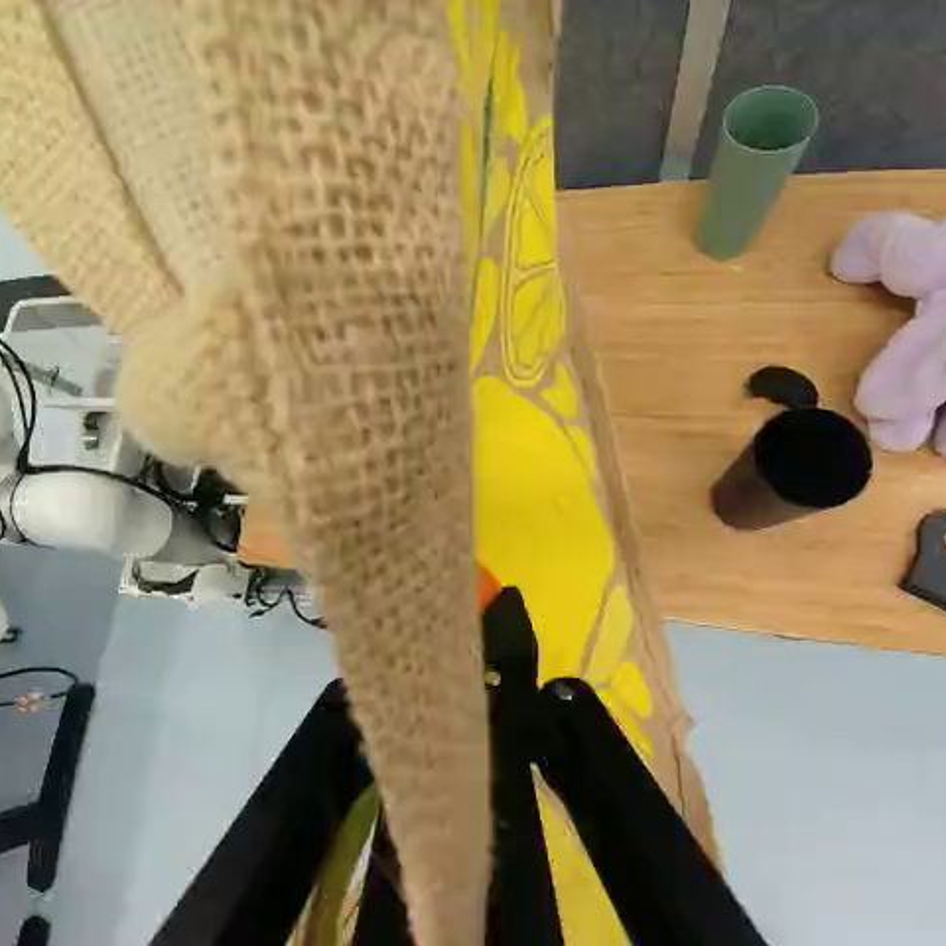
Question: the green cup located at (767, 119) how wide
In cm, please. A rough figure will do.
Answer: About 8 centimetres.

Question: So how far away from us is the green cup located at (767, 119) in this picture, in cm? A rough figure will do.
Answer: About 50 centimetres.

